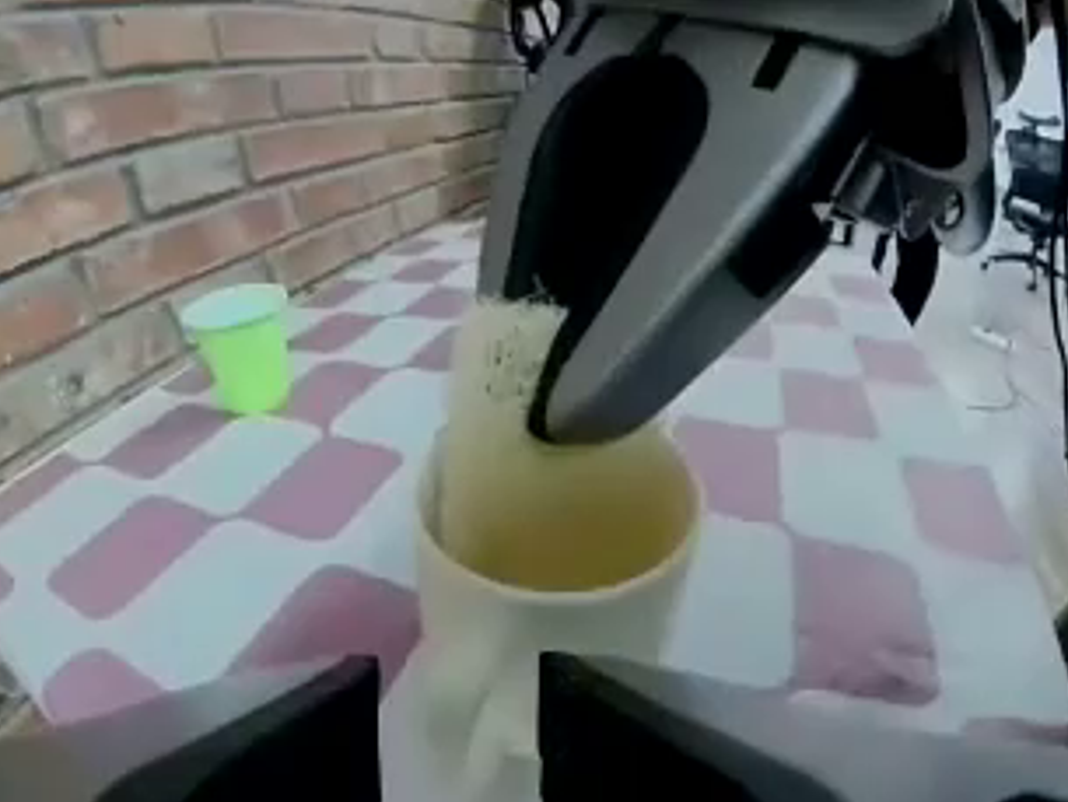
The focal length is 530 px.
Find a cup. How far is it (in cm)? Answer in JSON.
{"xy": [232, 327], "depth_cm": 32.2}
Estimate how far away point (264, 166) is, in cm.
48.5
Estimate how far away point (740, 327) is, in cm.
10.9
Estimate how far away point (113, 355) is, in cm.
38.3
